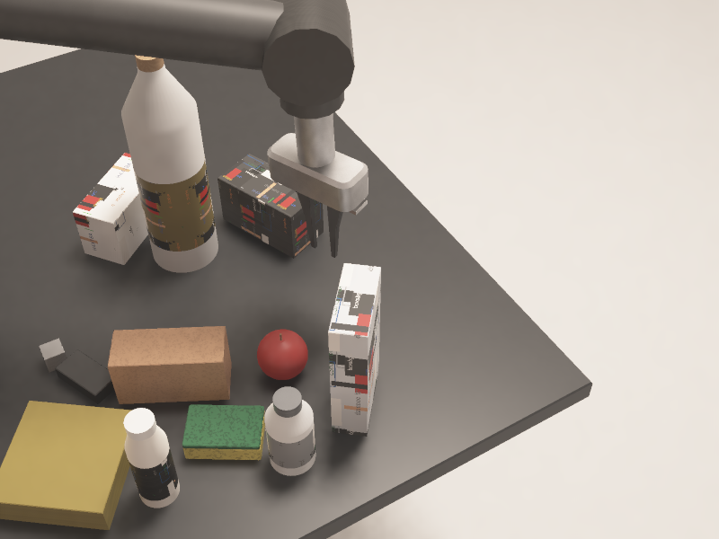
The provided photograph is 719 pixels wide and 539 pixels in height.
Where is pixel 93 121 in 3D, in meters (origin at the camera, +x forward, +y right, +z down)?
(1.469, -0.415, -0.230)

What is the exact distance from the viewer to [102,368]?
1.113m

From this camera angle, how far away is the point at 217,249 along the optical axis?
4.181 feet

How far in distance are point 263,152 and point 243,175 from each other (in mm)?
163

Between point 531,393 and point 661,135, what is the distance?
1.709m

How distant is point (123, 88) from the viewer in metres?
1.529

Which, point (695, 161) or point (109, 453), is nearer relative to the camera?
point (109, 453)

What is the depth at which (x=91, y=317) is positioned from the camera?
1193 mm

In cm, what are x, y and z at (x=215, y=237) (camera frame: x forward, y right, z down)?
(125.2, -19.1, -4.2)

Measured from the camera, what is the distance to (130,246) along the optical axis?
49.52 inches

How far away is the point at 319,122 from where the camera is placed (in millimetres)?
972

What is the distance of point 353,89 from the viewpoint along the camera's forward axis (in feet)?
9.051

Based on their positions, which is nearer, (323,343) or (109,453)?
(109,453)

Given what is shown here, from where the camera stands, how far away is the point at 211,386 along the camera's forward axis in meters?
1.085

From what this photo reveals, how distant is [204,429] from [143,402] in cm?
10.1

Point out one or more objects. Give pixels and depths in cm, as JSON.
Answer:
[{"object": "sponge", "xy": [224, 432], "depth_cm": 104.1}]

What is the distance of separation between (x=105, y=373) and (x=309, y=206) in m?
0.310
